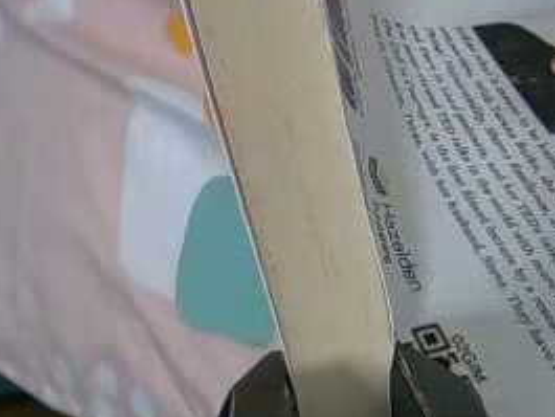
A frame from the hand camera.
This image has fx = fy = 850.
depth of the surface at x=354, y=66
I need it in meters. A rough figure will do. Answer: Its depth is about 0.13 m.
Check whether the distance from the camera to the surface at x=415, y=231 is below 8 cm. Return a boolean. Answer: false
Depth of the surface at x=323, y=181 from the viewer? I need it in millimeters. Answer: The surface at x=323, y=181 sits about 105 mm away.
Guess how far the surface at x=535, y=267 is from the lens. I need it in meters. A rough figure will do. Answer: Depth: 0.14 m.
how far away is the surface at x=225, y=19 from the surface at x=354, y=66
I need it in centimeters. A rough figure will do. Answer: Around 3 cm.
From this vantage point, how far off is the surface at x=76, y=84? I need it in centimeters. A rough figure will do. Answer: 31 cm or so.
